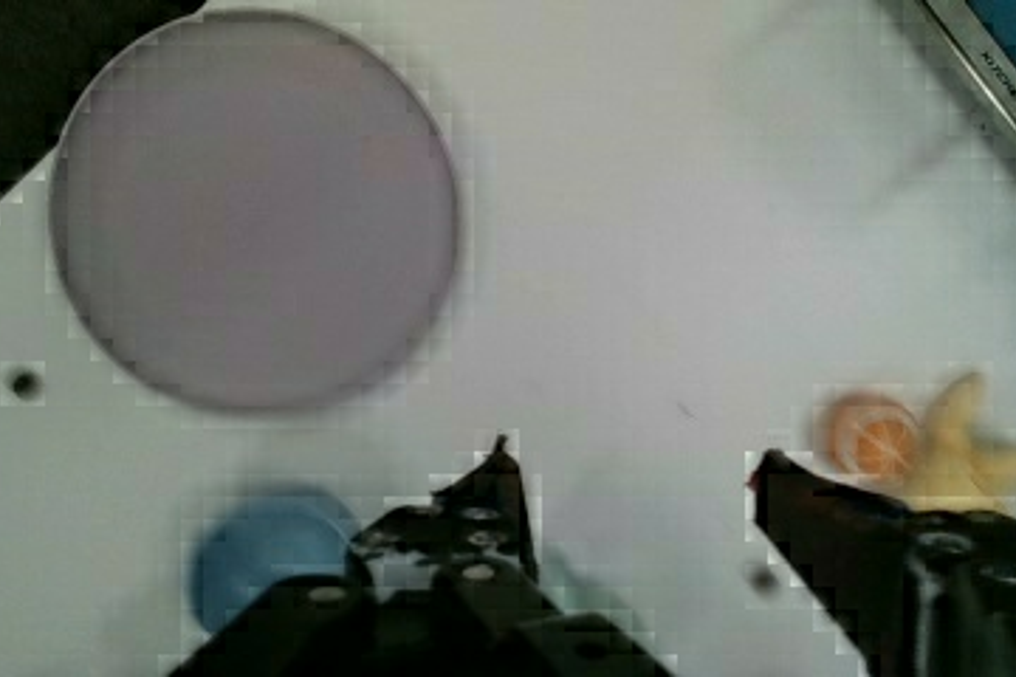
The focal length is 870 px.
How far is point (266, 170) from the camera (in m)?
0.51
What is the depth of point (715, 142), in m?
0.54
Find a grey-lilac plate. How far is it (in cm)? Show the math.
Location: (252, 212)
Edges: (49, 211), (455, 211)
Span in pixels = 455 - 49 = 406 px
Actual span ≈ 23.8 cm
Distance = focal length * actual span / span in pixels = 870 * 23.8 / 406 = 51.0 cm
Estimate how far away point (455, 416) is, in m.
0.53
